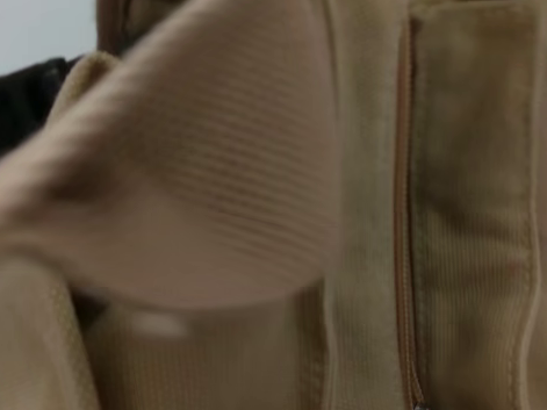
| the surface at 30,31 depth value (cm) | 72.9 |
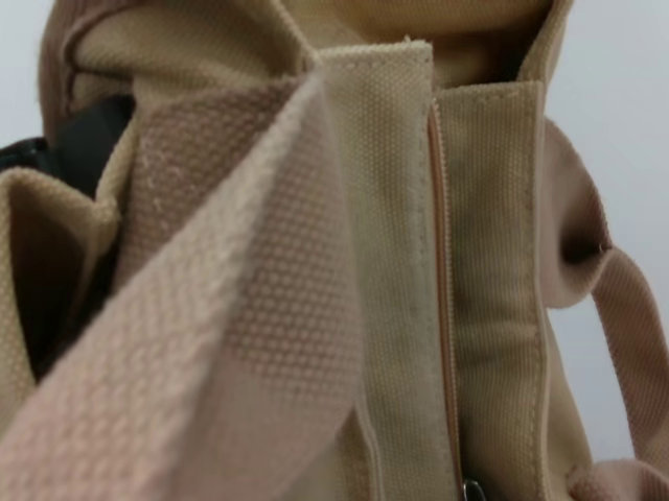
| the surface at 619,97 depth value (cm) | 49.8 |
